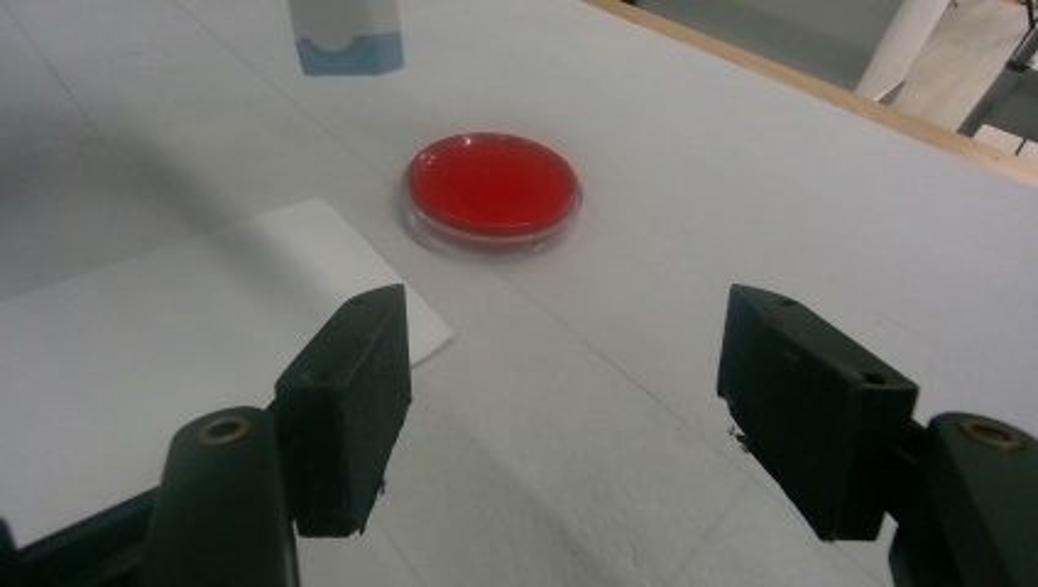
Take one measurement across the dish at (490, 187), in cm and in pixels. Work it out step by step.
Real span ~ 7.3 cm
Opposite edges: (410, 189), (578, 189)
Span in pixels = 578 - 410 = 168 px
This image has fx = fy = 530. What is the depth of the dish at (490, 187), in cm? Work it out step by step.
Distance = focal length * real span / span in pixels = 530 * 7.3 / 168 = 23.0 cm
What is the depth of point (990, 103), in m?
1.28
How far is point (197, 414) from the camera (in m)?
0.16
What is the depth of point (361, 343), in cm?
7.7
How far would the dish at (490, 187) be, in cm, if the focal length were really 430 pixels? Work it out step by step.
Distance = focal length * real span / span in pixels = 430 * 7.3 / 168 = 18.7 cm
